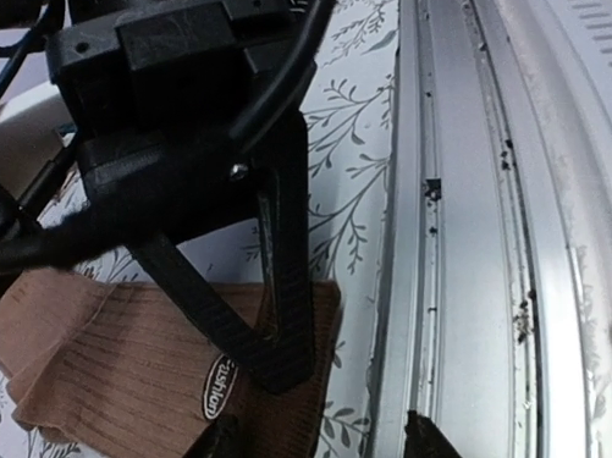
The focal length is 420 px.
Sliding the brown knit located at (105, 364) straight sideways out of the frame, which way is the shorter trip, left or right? left
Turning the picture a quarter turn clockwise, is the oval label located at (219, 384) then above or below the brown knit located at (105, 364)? below
